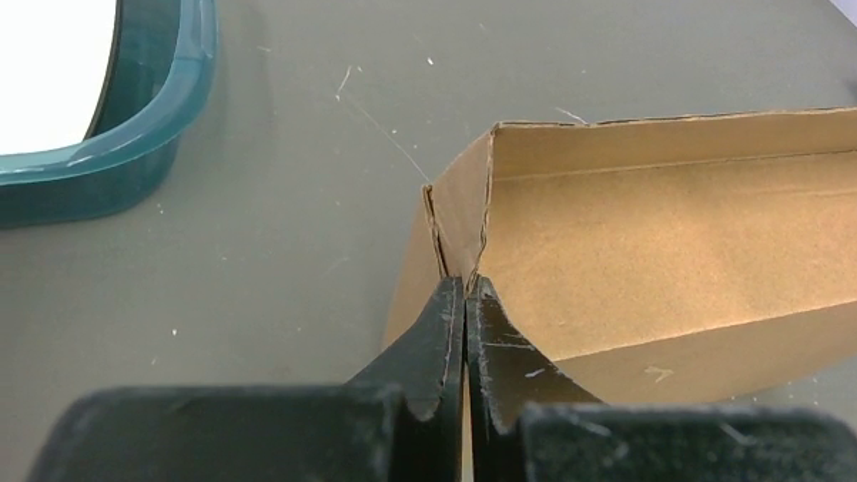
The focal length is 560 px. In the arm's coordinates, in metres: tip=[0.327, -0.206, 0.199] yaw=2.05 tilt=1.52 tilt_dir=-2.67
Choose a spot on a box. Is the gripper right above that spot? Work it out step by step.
Box: at (685, 233)
Spot straight below the gripper: (467, 292)
Offset right in the image ≈ 0.072 m
Offset up in the image ≈ 0.031 m
Image right, in the arm's axes = (cos(yaw), sin(yaw)) = (cos(2.05), sin(2.05)) = (-0.461, 0.887)
Image up, in the arm's axes = (-sin(yaw), cos(yaw)) = (-0.887, -0.461)
Move = offset right × image right + offset up × image up = 0.072 × (-0.461, 0.887) + 0.031 × (-0.887, -0.461) = (-0.061, 0.050) m
Target = tip + move = (0.327, -0.206) + (-0.061, 0.050) = (0.266, -0.156) m
Length of the move = √((-0.061)² + 0.050²) = 0.079 m
Lined up (within 0.02 m)? 0.079 ≥ 0.02, so no
